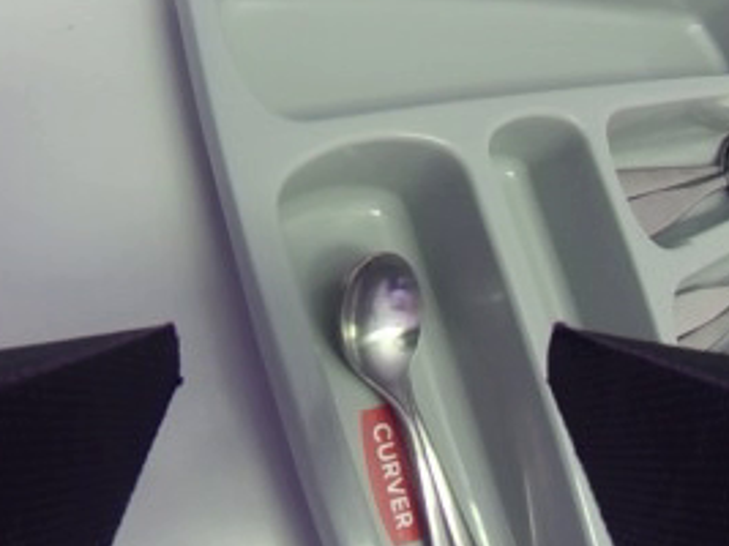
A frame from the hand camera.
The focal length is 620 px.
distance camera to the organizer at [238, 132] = 157 mm.
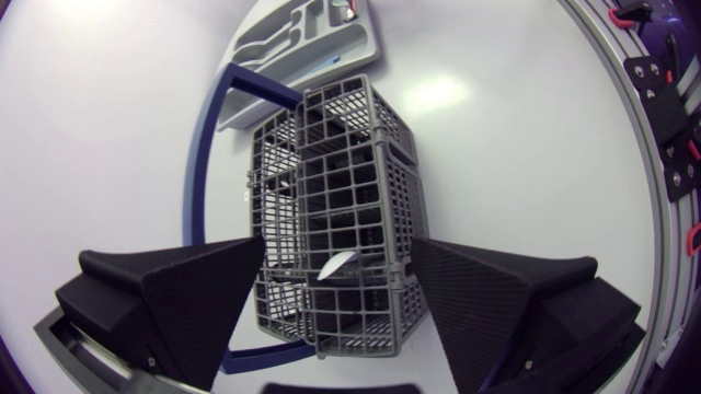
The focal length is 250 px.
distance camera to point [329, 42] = 367 mm.
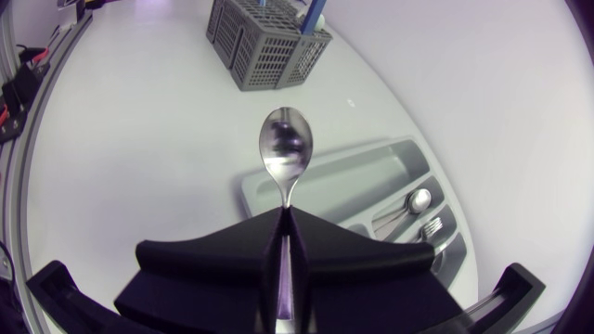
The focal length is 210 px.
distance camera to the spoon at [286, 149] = 112 mm.
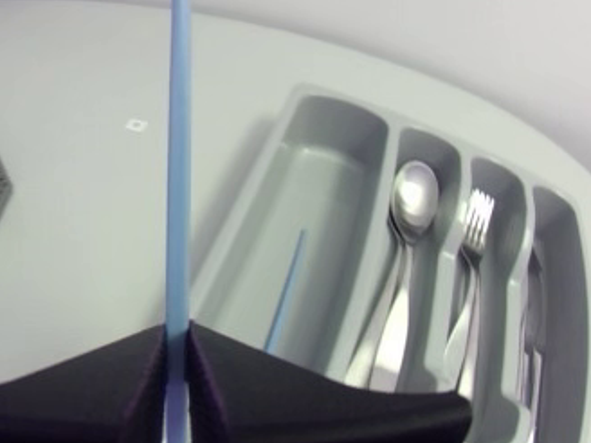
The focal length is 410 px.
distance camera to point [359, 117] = 331 mm.
